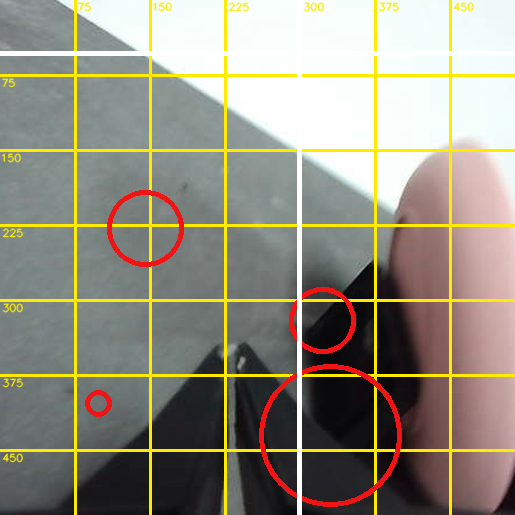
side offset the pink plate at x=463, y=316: Right 10cm
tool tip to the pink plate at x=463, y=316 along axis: 9cm
